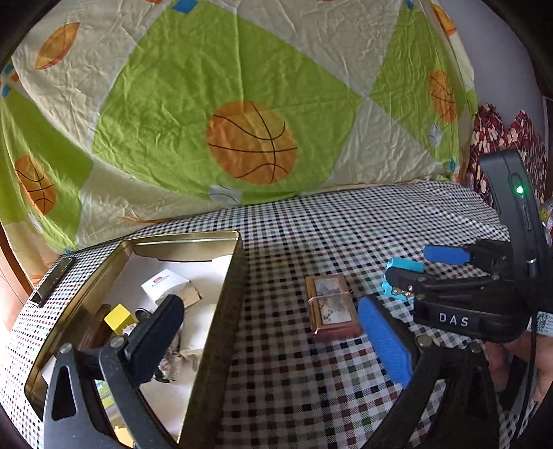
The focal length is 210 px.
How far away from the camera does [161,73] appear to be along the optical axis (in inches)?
9.17

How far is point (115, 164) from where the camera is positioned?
30.3 cm

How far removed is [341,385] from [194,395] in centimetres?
10.9

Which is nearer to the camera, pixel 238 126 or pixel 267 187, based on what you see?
pixel 238 126

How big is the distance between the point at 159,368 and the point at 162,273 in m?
0.12

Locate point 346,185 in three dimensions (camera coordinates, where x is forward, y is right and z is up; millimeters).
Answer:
(428, 164, 109)

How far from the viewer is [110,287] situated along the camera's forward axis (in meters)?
0.23

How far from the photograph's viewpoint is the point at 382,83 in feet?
1.02

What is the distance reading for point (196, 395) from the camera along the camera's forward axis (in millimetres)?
93

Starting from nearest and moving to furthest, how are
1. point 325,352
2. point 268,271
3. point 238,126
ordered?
point 325,352
point 268,271
point 238,126

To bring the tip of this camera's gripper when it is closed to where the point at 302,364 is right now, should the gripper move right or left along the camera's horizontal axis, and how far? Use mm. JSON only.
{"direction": "right", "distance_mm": 27}

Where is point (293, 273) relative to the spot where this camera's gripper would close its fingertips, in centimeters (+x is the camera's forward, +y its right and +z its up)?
(12.0, 2.8, -1.0)

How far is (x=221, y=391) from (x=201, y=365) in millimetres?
41

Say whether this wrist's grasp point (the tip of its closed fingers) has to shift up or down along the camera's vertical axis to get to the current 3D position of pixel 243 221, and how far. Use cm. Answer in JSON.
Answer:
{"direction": "up", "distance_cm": 6.1}

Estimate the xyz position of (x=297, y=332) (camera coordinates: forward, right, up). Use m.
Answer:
(0.179, 0.025, -0.089)

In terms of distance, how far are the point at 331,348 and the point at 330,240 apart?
169 millimetres

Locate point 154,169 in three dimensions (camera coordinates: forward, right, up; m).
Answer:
(0.328, -0.209, 0.120)

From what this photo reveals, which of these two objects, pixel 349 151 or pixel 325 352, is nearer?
pixel 325 352

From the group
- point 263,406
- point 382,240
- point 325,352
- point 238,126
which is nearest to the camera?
point 263,406

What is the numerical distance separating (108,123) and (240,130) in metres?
0.25

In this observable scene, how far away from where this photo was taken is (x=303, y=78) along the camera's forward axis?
0.962 ft

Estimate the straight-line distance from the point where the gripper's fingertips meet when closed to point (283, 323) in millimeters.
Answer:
78

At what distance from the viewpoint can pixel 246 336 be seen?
181 millimetres

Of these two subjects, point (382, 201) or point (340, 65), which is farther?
point (382, 201)

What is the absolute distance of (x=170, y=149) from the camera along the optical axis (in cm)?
31.1

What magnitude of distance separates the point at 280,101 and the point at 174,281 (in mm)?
320

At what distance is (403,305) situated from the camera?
0.18 m
